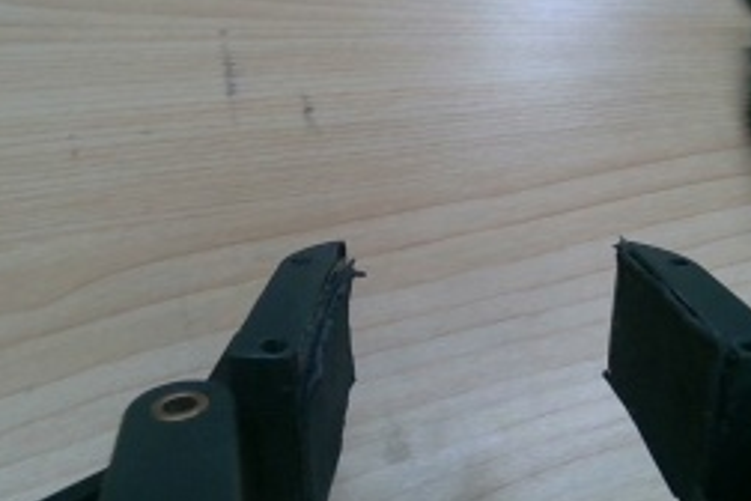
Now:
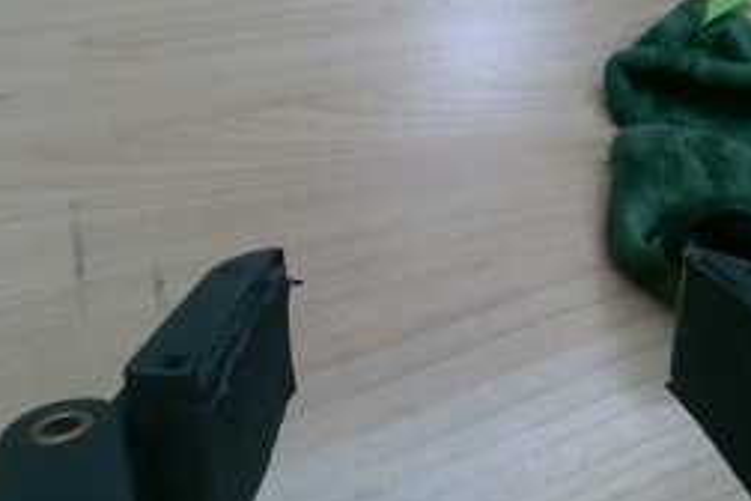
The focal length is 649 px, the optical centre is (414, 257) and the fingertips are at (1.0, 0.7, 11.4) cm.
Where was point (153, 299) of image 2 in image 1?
[302, 122]
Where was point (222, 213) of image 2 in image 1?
[365, 53]
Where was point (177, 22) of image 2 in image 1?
out of view
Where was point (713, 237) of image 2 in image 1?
out of view
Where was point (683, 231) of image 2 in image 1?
out of view
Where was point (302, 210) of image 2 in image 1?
[443, 59]
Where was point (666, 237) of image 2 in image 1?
out of view
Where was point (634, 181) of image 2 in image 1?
out of view
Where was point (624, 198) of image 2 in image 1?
out of view
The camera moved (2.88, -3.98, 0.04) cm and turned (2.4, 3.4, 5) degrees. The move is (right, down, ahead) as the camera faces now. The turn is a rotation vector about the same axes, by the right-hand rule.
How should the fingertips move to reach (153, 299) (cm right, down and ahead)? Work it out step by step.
In image 1: (302, 122)
Lens distortion: small
With the camera's turn undone = (302, 122) rotated by (-2.4, -3.4, -5) degrees = (253, 161)
Parallax in y = 161 - 299 = -138 px
Pixels from centre = 161 - 257 = -96 px
Depth = (focal length * move down - pixels from centre * move ahead) / parallax = (649 * (-3.98) - (-96) * 0.04) / (-138) = (-2583.02 - (-3.84)) / (-138) = -2579.18 / (-138) = 18.7 cm
Right of the camera = (x - centre x) * depth / focal length = (153 - 414) * 18.7 / 649 = -7.5 cm
Down from the camera = (y - centre y) * depth / focal length = (299 - 257) * 18.7 / 649 = 1.2 cm
From the fingertips = (right, down, depth) - fingertips = (-7.5, 1.2, 18.7) - (1.0, 0.7, 11.4) = (-8.5, 0.5, 7.3) cm
Between the fingers? no
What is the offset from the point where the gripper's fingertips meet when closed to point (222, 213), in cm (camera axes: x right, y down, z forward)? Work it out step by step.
In image 1: (365, 53)
Lens distortion: small
With the camera's turn undone = (365, 53) rotated by (-2.4, -3.4, -5) degrees = (311, 88)
Parallax in y = 88 - 213 = -125 px
Pixels from centre = 88 - 257 = -169 px
Depth = (focal length * move down - pixels from centre * move ahead) / parallax = (649 * (-3.98) - (-169) * 0.04) / (-125) = (-2583.02 - (-6.76)) / (-125) = -2576.26 / (-125) = 20.6 cm
Right of the camera = (x - centre x) * depth / focal length = (222 - 414) * 20.6 / 649 = -6.1 cm
Down from the camera = (y - centre y) * depth / focal length = (213 - 257) * 20.6 / 649 = -1.4 cm
From the fingertips = (right, down, depth) - fingertips = (-6.1, -1.4, 20.6) - (1.0, 0.7, 11.4) = (-7.1, -2.1, 9.2) cm
Between the fingers? no
